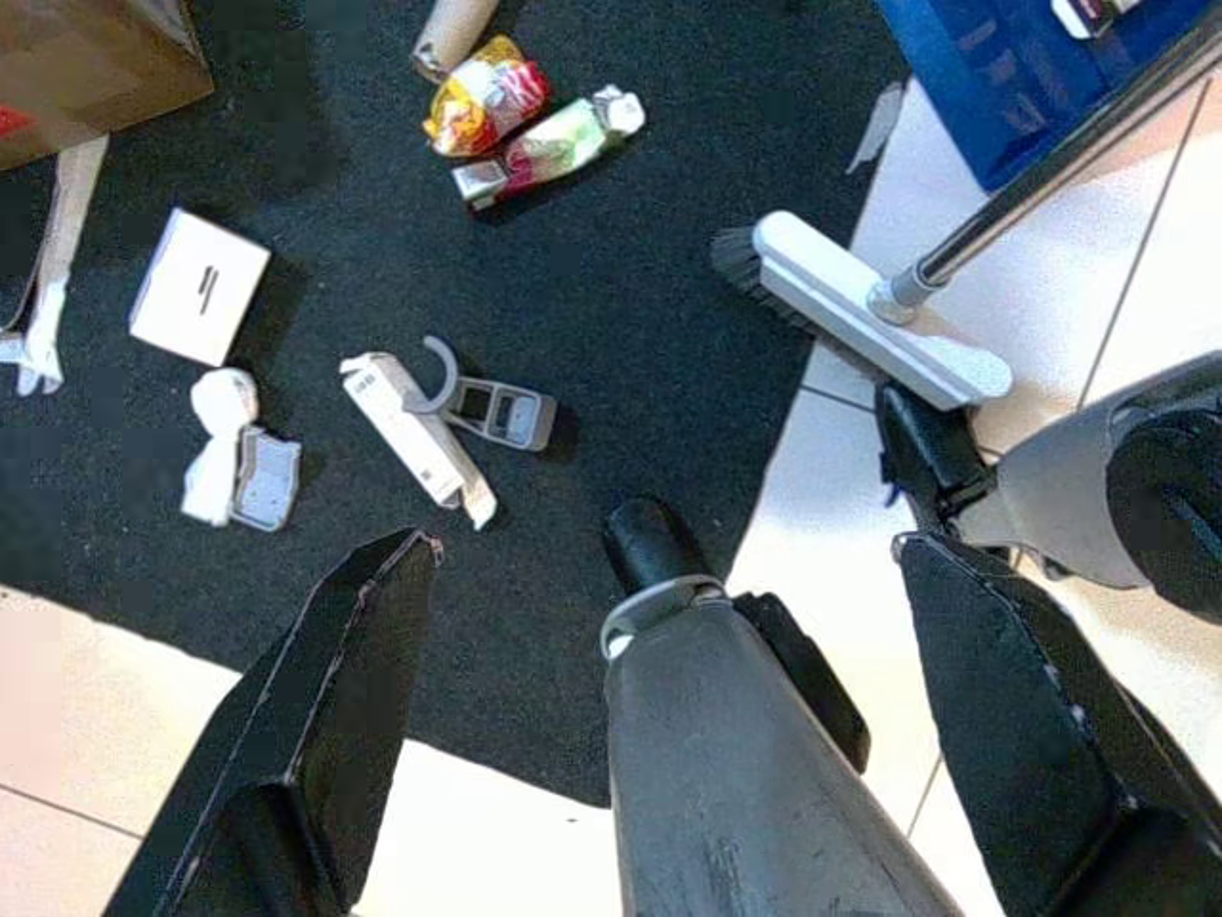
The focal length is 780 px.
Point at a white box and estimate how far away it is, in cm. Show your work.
Location: (201, 287)
Endpoints: (169, 353), (224, 229)
Span in the image = √((224 - 169)² + (353 - 229)²) = 136 px
Actual span ≈ 10.4 cm
Distance = focal length × actual span / span in the image = 780 × 10.4 / 136 = 59.6 cm
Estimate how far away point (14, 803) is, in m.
0.687
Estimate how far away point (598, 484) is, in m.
0.651
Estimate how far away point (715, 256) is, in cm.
61.5
